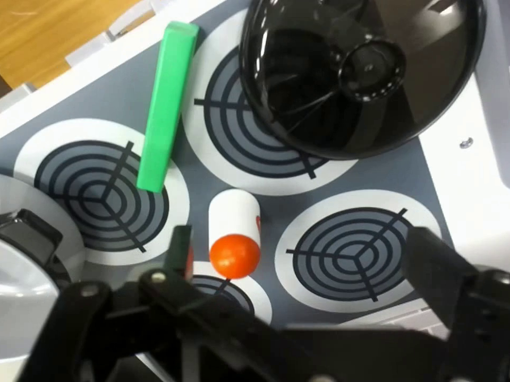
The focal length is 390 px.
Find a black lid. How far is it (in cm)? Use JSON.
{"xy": [307, 90], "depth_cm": 20.7}
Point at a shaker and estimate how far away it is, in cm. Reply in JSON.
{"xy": [233, 214], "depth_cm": 23.3}
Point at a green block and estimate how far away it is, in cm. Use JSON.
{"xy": [168, 106], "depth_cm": 19.7}
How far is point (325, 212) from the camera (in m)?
0.262
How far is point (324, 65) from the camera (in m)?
0.202
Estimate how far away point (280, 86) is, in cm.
20.5
